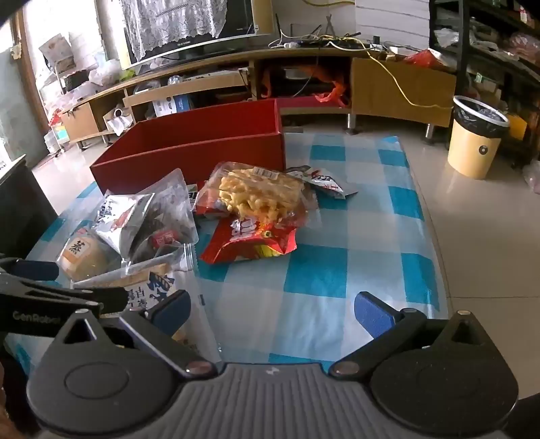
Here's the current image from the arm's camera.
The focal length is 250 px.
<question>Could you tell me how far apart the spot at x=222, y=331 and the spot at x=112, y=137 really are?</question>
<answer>It comes to 172.8 cm.</answer>
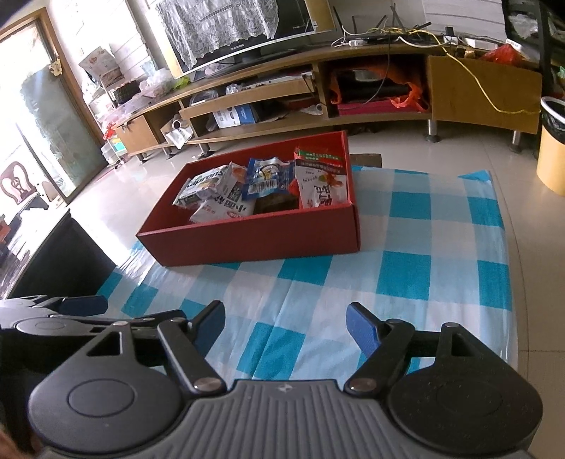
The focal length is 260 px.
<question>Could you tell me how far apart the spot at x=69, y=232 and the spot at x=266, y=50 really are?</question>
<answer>It comes to 119.1 cm.</answer>
